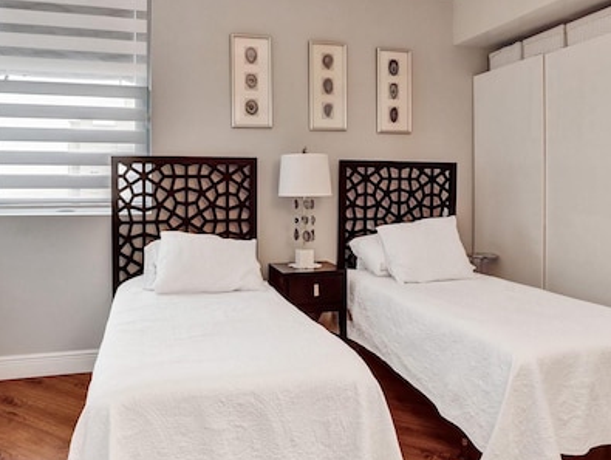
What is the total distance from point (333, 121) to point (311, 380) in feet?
7.12

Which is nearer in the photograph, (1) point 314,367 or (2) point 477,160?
(1) point 314,367

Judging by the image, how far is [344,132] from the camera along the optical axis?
3450 mm

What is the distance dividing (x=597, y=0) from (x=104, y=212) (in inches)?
128

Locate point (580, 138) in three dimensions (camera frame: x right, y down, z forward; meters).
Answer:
(1.65, -0.56, 2.87)

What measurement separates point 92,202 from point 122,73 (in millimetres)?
846

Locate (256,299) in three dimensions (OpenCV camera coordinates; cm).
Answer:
(-26, 35, 253)

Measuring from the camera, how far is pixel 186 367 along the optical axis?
1.64 metres

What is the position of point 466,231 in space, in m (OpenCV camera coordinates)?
(1.27, 0.00, 3.85)

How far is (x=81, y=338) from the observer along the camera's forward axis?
121 inches

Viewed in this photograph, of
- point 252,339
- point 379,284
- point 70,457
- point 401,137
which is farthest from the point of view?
point 401,137

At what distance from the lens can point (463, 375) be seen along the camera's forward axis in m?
2.11

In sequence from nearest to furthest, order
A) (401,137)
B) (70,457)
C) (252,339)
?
(70,457)
(252,339)
(401,137)

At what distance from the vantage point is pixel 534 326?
2.13m

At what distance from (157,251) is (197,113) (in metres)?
0.95

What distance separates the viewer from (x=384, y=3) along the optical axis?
3449 mm

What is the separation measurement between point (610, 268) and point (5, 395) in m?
3.47

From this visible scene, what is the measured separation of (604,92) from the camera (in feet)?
8.90

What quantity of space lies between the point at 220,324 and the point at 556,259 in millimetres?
2226

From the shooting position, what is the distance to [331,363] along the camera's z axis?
68.3 inches

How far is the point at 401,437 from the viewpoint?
7.89 feet

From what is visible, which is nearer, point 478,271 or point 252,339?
point 252,339

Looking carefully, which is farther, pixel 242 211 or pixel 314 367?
pixel 242 211
